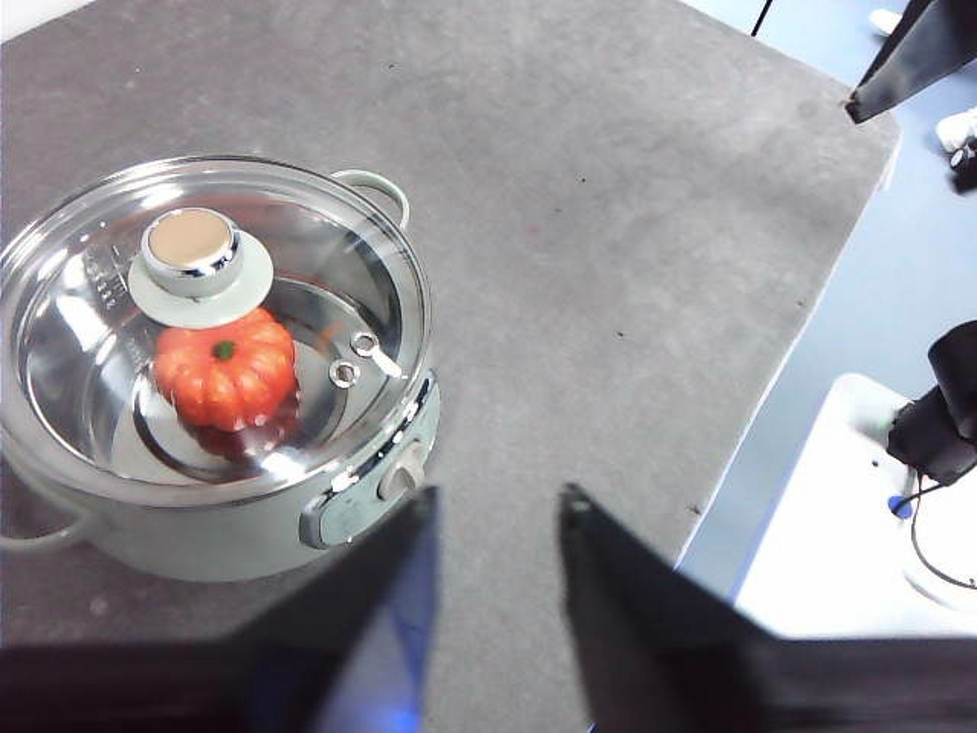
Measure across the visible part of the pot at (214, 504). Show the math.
Actual size ≈ 26.9 cm
Edge pixels: (219, 156), (219, 581)
Apparent size = 581 - 156 = 425 px
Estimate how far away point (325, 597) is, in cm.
8.8
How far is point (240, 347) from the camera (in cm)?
42.0
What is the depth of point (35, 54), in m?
0.689
